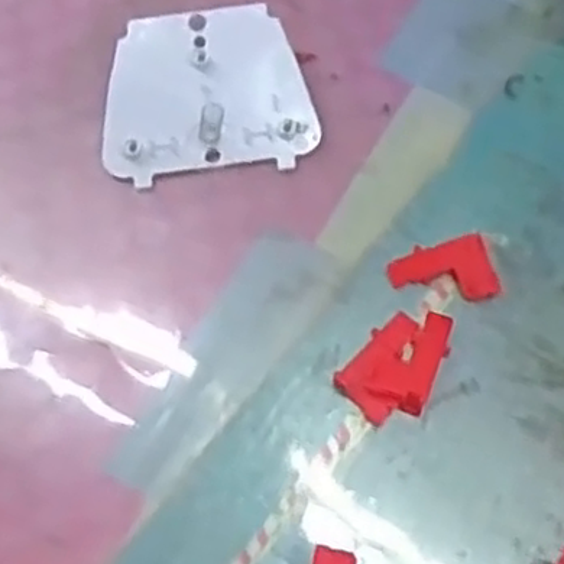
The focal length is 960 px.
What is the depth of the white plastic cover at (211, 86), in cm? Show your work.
Edges: (102, 124), (321, 124)
Actual size ~ 8.7 cm
Size in pixels = 321 - 102 = 219 px
Depth = focal length * actual size / size in pixels = 960 * 8.7 / 219 = 38.1 cm
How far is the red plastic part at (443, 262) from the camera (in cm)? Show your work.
Edges: (389, 282), (491, 254)
Actual size ~ 3.9 cm
Size in pixels = sqrt((491 - 389)**2 + (282 - 254)**2) = 106 px
Depth = focal length * actual size / size in pixels = 960 * 3.9 / 106 = 35.3 cm
